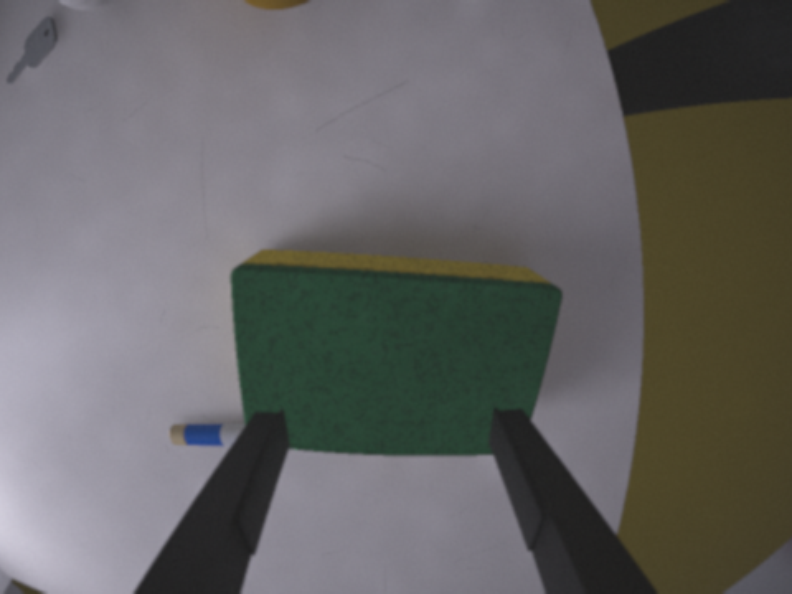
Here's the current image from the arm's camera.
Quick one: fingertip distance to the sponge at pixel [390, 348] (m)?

It's 0.027 metres.

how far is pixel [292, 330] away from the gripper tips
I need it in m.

Roughly 0.042 metres.

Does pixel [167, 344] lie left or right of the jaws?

Left for pixel [167, 344].

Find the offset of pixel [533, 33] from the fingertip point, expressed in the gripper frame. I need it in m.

0.056 metres right, 0.129 metres up and 0.051 metres forward, relative to the hand.

